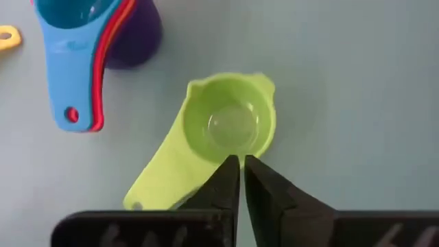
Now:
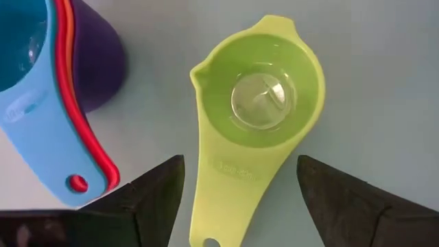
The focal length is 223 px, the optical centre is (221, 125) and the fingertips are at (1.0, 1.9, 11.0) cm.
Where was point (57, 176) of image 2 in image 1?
[62, 104]
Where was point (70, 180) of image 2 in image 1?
[69, 110]
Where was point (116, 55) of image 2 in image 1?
[151, 38]
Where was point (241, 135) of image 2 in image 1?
[200, 142]
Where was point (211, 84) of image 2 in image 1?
[201, 98]
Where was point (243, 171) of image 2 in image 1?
[183, 168]
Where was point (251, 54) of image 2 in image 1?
[241, 93]
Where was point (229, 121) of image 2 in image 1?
[200, 129]
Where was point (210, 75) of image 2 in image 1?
[203, 92]
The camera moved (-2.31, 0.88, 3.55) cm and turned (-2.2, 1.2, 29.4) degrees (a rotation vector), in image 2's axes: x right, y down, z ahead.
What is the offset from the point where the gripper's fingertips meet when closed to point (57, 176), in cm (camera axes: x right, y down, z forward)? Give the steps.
Match in image 1: (62, 104)
Lens distortion: small
With the camera's turn undone = (62, 104) rotated by (2.2, -1.2, -29.4) degrees = (64, 178)
Disparity in x = 64 - 57 = 7 px, too small to triangulate
Depth by eye ≈ 11.0 cm
Right of the camera = (x - centre x) * depth / focal length = (57 - 221) * 11.0 / 223 = -8.1 cm
Down from the camera = (y - centre y) * depth / focal length = (176 - 125) * 11.0 / 223 = 2.5 cm
Offset = (right, down, depth) - fingertips = (-8.1, 2.5, 11.0) - (1.0, 1.9, 11.0) = (-9.1, 0.6, 0.0) cm
Between the fingers? no
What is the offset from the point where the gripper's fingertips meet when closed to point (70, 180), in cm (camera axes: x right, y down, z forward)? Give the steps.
Match in image 1: (69, 110)
Lens distortion: small
With the camera's turn undone = (69, 110) rotated by (2.2, -1.2, -29.4) degrees = (73, 180)
Disparity in x = 73 - 70 = 3 px, too small to triangulate
Depth by eye ≈ 11.2 cm
Right of the camera = (x - centre x) * depth / focal length = (70 - 221) * 11.2 / 223 = -7.6 cm
Down from the camera = (y - centre y) * depth / focal length = (180 - 125) * 11.2 / 223 = 2.8 cm
Offset = (right, down, depth) - fingertips = (-7.6, 2.8, 11.2) - (1.0, 1.9, 11.0) = (-8.6, 0.9, 0.2) cm
Between the fingers? no
